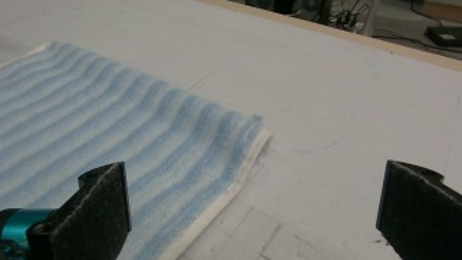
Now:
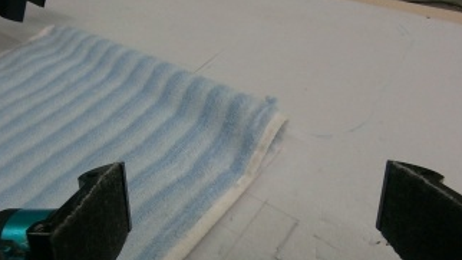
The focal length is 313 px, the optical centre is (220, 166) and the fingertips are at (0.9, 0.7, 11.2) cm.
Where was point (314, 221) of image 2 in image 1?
[295, 224]
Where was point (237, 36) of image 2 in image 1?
[226, 60]
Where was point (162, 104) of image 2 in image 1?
[158, 118]
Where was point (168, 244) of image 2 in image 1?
[166, 242]
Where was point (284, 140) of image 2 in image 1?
[269, 153]
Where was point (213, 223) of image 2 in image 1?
[206, 224]
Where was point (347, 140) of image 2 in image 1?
[324, 155]
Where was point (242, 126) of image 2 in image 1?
[232, 140]
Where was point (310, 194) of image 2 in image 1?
[291, 201]
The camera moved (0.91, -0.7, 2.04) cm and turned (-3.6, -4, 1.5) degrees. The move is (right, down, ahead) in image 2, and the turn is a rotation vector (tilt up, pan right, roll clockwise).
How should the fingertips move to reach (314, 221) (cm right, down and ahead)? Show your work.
Match in image 1: (295, 224)
Lens distortion: small
Without the rotation = (295, 224) rotated by (3.6, 4, -1.5) degrees = (319, 203)
Disparity in y = 203 - 221 = -18 px
Pixels from centre = 203 - 166 = 37 px
Depth = (focal length * move down - pixels from centre * move ahead) / disparity = (313 * (-0.7) - 37 * 2.04) / (-18) = (-219.1 - 75.48) / (-18) = -294.58 / (-18) = 16.4 cm
Right of the camera = (x - centre x) * depth / focal length = (314 - 220) * 16.4 / 313 = 4.9 cm
Down from the camera = (y - centre y) * depth / focal length = (221 - 166) * 16.4 / 313 = 2.9 cm
From the fingertips = (right, down, depth) - fingertips = (4.9, 2.9, 16.4) - (0.9, 0.7, 11.2) = (4.0, 2.2, 5.2) cm
If I closed now, would that point be between the fingertips? no
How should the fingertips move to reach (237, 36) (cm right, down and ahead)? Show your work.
Match in image 1: (226, 60)
Lens distortion: small
Without the rotation = (226, 60) rotated by (3.6, 4, -1.5) degrees = (245, 37)
Disparity in x = 245 - 237 = 8 px, too small to triangulate
Depth by eye ~ 28.7 cm
Right of the camera = (x - centre x) * depth / focal length = (237 - 220) * 28.7 / 313 = 1.6 cm
Down from the camera = (y - centre y) * depth / focal length = (36 - 166) * 28.7 / 313 = -11.9 cm
From the fingertips = (right, down, depth) - fingertips = (1.6, -11.9, 28.7) - (0.9, 0.7, 11.2) = (0.7, -12.6, 17.5) cm
If I closed now, would that point be between the fingertips? no
